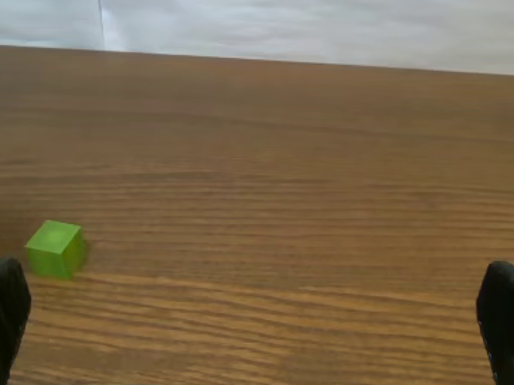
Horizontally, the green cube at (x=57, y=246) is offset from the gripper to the left.
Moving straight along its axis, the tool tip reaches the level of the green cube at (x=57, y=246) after 0.136 metres.
